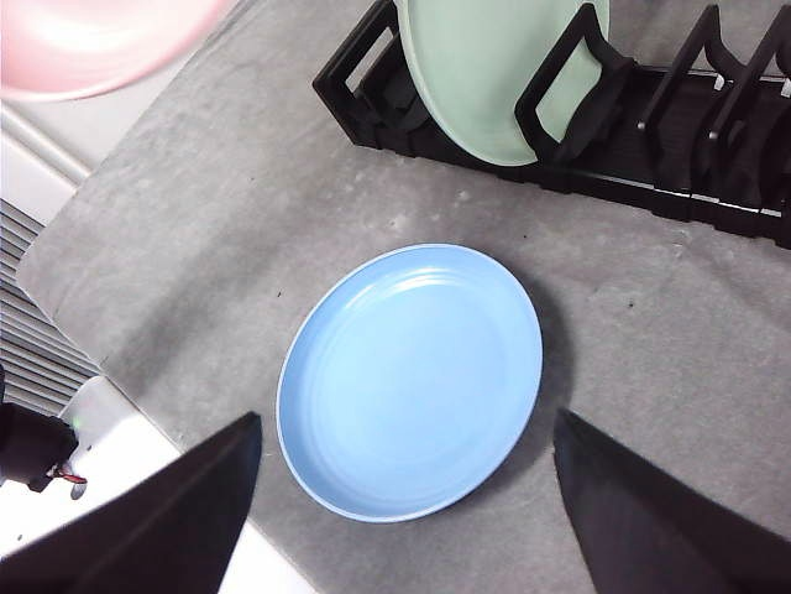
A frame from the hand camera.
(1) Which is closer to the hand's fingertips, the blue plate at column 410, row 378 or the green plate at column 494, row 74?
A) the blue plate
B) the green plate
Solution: A
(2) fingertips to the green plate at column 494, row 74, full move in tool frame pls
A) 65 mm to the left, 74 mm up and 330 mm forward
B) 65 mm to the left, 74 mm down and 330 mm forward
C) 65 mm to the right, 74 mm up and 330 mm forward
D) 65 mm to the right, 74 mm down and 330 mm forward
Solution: C
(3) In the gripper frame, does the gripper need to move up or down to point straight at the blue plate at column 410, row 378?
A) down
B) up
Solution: A
